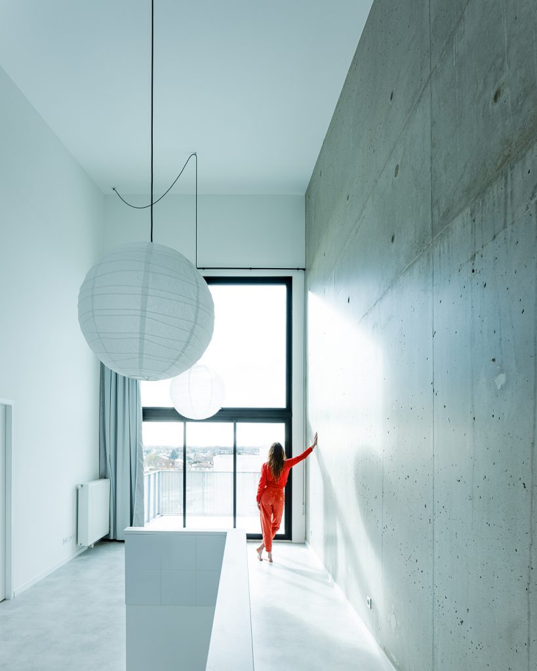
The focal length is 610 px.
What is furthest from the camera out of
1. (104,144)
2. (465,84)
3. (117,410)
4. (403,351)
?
(117,410)

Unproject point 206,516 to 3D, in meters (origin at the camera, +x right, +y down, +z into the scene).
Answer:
(-0.71, 2.08, 7.01)

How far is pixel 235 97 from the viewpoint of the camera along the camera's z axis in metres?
5.02

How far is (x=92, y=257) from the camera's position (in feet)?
22.7

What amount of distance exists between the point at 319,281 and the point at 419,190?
328 centimetres

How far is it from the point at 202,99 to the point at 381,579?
3891 millimetres

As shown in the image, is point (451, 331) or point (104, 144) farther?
point (104, 144)

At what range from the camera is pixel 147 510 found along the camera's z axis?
707 centimetres

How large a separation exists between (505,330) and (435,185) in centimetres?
88

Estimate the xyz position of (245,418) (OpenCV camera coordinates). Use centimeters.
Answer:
(-27, 96, 707)

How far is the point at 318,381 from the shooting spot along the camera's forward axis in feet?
19.1

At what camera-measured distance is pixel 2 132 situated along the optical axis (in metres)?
4.66

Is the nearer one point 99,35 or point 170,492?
point 99,35

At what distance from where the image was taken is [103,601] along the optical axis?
15.6 feet

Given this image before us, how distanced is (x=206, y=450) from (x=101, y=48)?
4.37 m

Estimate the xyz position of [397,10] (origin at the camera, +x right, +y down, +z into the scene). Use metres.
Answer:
(0.64, -1.61, 3.02)

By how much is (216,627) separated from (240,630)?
0.10 meters

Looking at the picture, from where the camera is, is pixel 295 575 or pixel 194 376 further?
pixel 194 376

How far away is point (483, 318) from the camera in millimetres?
1869

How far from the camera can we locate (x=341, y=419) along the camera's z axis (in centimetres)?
446

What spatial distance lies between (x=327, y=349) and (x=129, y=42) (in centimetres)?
281

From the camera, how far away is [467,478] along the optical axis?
199cm

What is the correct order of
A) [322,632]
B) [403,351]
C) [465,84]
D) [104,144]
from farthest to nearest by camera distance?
[104,144] > [322,632] > [403,351] > [465,84]
